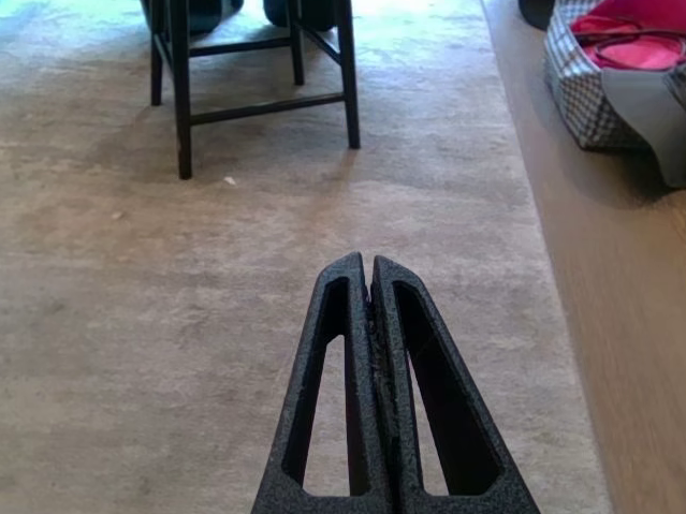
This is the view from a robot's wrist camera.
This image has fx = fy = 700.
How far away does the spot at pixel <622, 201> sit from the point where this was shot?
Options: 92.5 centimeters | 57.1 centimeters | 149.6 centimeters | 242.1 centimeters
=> 149.6 centimeters
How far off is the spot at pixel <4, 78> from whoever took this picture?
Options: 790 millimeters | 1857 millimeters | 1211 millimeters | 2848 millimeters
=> 1857 millimeters
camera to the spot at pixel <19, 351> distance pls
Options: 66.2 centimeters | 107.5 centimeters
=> 107.5 centimeters
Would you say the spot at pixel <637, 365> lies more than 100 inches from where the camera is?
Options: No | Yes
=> No
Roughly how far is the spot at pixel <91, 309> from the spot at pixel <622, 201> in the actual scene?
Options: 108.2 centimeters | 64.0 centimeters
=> 108.2 centimeters
